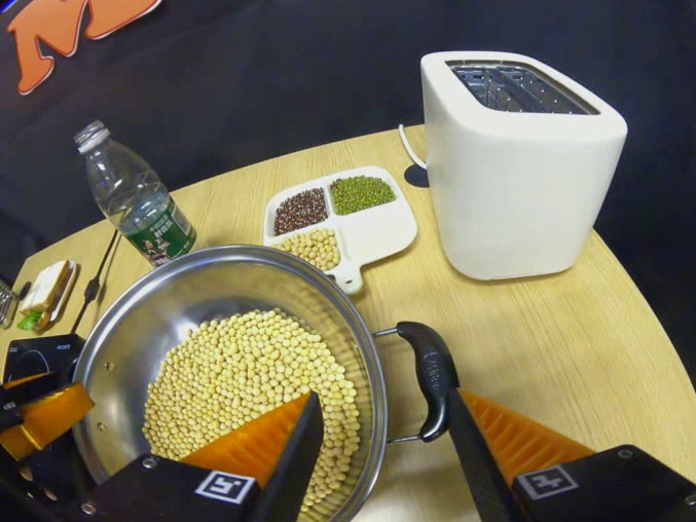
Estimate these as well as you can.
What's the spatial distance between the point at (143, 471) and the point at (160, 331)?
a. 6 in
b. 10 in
b.
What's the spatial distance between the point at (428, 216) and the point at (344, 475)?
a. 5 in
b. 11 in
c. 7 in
b.
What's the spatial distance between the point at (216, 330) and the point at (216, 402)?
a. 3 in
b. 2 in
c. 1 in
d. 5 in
a.
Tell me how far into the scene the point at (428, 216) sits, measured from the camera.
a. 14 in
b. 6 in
a.
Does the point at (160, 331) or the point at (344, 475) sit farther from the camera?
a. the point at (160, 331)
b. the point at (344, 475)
a.
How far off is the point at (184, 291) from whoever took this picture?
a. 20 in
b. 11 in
b.
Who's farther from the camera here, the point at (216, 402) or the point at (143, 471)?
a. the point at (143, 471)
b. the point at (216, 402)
b.
